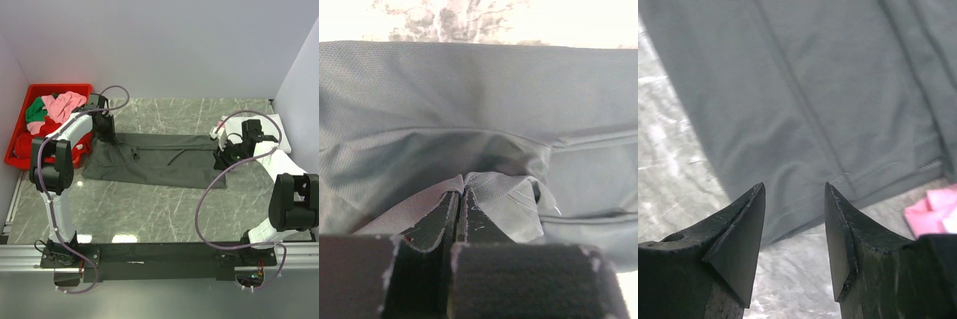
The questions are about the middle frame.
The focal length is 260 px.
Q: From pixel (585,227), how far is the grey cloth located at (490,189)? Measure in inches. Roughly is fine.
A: roughly 6 in
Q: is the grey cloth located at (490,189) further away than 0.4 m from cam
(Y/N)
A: N
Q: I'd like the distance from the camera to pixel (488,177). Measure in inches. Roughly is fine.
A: Approximately 7 in.
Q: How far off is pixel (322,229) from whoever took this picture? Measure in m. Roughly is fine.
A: 0.19 m, roughly.
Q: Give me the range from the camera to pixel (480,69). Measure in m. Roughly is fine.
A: Its depth is about 0.19 m.
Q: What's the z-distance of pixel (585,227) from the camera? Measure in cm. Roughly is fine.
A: About 28 cm from the camera.
